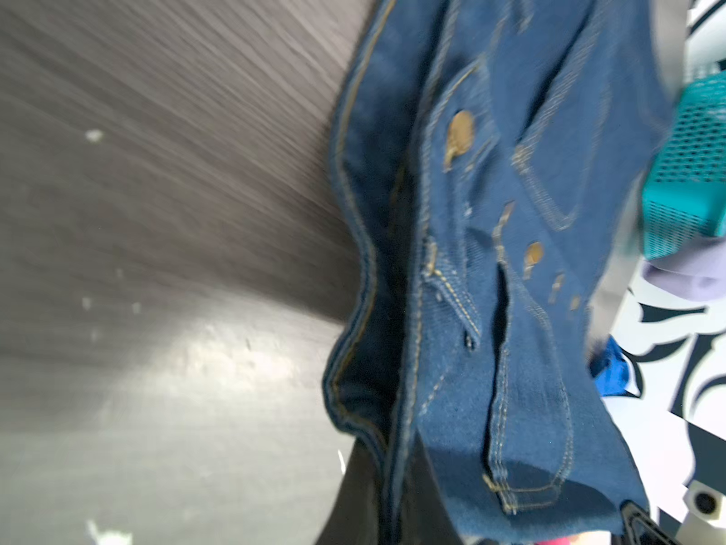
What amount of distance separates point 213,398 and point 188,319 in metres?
0.033

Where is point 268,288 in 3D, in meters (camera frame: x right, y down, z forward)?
(-0.036, 0.006, 0.120)

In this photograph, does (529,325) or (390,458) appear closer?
(390,458)

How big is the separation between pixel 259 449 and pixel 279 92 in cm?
13.5

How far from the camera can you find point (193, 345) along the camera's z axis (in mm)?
109

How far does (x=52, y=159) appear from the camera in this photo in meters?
0.077

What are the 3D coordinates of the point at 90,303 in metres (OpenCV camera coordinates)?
(-0.075, 0.008, 0.089)

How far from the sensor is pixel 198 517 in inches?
5.09

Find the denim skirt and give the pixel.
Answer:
(481, 330)

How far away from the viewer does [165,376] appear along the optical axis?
106 mm

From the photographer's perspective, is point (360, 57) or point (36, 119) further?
point (360, 57)

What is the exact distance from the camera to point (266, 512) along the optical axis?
152mm

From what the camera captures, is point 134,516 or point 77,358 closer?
point 77,358

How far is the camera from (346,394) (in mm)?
90

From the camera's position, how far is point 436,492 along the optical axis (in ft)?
0.219

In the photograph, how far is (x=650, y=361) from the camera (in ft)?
2.082

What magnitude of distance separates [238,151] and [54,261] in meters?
0.055

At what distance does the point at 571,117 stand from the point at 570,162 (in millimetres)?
31
